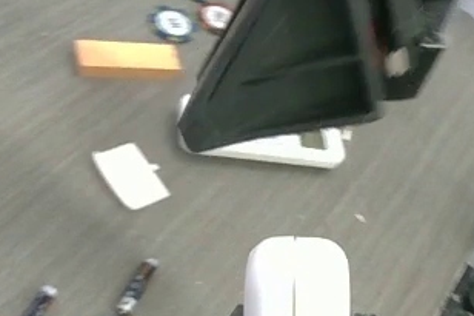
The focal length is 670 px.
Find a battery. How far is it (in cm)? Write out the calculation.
Location: (137, 284)
Edges: (121, 314), (152, 259)
Size in the image = √((152 - 121)² + (314 - 259)²) = 63 px
True size ≈ 4.2 cm
Depth = focal length · true size / size in the image = 670 · 4.2 / 63 = 44.7 cm
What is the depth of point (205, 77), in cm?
25.6
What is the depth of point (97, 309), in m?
0.419
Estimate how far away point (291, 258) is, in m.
0.106
